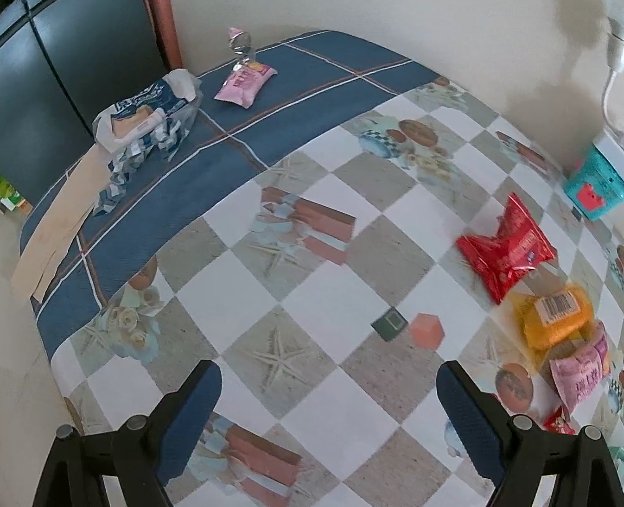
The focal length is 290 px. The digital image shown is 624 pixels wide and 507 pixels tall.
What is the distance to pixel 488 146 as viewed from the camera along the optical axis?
1.037ft

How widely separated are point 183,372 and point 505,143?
477mm

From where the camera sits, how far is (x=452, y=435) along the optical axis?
0.170m

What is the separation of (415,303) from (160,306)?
8.57 inches

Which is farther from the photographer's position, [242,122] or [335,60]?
[335,60]

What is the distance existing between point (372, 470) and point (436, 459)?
0.053m

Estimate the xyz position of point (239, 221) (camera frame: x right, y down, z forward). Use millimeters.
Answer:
(-67, -30, 256)

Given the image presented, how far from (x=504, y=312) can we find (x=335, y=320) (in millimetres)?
159

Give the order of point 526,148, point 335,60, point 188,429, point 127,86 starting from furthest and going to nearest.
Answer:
point 127,86 > point 335,60 > point 526,148 > point 188,429

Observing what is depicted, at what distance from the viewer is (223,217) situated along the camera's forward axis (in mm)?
258

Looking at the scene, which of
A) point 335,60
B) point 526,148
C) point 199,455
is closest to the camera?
point 199,455

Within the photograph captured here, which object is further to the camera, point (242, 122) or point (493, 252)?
point (242, 122)

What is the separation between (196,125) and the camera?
12.80 inches

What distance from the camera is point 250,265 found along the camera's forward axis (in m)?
0.236

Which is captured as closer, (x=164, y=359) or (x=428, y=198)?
(x=164, y=359)

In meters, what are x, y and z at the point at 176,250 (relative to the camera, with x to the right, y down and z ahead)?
(-0.126, -0.006, 0.244)

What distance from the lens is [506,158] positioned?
308mm

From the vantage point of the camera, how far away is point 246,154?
0.296m

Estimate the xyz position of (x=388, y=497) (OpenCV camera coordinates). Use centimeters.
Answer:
(5.6, 18.1, 15.0)

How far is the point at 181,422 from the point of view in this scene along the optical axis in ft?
0.225

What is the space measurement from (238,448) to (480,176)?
36.8cm

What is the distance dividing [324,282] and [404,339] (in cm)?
7.9

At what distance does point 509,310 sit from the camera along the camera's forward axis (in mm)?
215
